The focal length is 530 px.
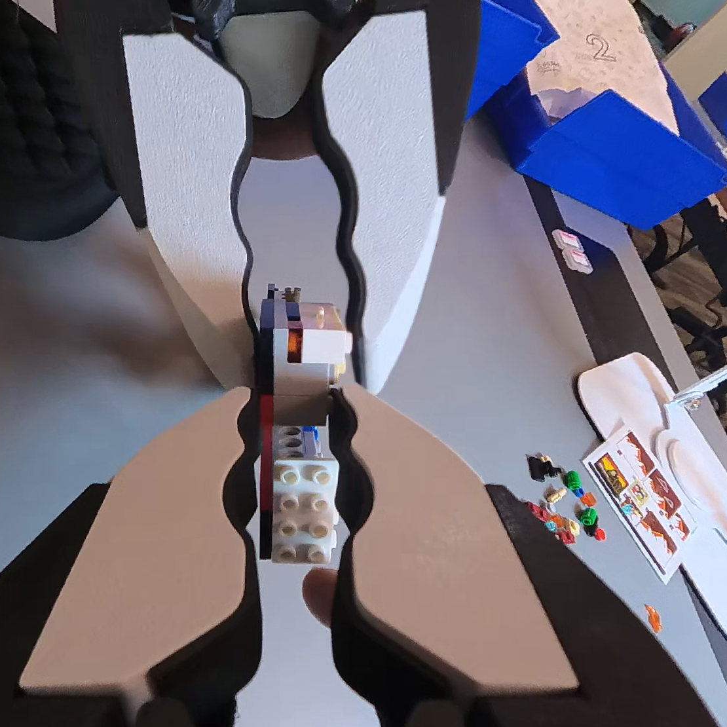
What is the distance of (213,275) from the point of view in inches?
5.23

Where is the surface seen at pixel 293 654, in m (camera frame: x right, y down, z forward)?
(-0.029, 0.116, 0.194)

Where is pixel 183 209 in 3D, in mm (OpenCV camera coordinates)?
(-45, -36, 130)

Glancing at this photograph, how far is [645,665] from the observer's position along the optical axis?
0.066 metres

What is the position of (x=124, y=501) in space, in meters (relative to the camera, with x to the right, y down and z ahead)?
(-0.041, 0.024, 0.084)

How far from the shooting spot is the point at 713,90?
2.242 meters

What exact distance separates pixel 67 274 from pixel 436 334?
230 mm

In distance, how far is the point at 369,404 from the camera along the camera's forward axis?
118 mm

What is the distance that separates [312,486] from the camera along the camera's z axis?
12.8 cm

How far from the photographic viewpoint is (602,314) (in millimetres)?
548

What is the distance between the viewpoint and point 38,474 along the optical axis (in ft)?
0.567

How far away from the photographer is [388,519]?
0.281 feet

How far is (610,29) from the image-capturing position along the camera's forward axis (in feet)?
2.226

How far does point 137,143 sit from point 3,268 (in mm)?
125

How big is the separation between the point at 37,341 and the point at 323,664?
0.569 feet
